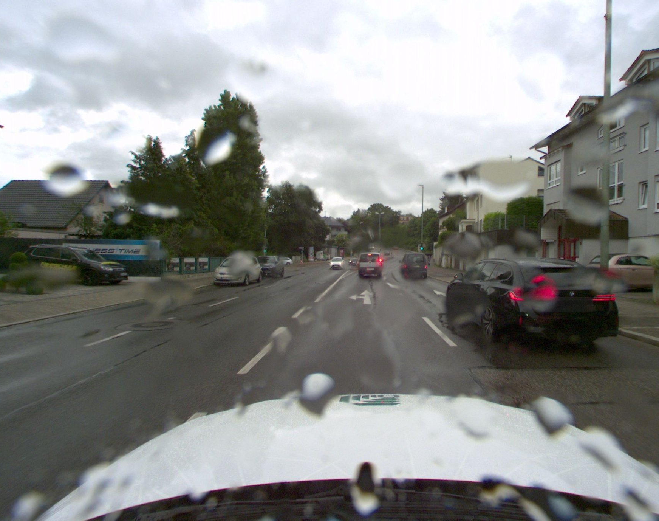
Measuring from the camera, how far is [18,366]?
18.7 feet

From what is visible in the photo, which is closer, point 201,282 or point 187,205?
point 201,282

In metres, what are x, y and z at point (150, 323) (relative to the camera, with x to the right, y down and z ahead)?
(-4.01, 1.42, 8.82)

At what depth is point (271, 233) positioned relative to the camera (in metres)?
76.1

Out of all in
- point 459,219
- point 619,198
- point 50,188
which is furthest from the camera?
point 459,219

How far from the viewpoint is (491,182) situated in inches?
1414

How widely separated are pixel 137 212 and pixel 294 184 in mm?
59824

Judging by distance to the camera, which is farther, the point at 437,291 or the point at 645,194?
the point at 645,194

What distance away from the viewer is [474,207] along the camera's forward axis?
150 ft

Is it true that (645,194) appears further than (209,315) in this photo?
Yes

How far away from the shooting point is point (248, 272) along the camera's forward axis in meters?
20.6

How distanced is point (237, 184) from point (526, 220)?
928 inches

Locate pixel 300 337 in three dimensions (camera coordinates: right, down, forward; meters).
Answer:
(-0.52, 1.47, 7.21)

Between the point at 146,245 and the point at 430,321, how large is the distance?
1633 cm

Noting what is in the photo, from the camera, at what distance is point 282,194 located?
3093 inches

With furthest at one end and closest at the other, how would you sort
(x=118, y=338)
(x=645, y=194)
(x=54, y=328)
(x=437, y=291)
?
(x=645, y=194) → (x=437, y=291) → (x=54, y=328) → (x=118, y=338)

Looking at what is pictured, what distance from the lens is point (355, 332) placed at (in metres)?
7.40

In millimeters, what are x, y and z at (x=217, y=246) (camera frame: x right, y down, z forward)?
(-7789, -982, 26840)

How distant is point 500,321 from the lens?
5.33 meters

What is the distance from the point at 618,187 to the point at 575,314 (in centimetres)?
1871

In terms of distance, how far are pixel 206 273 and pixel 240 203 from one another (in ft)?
26.1

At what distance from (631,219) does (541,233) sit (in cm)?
431

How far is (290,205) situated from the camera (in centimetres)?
7947
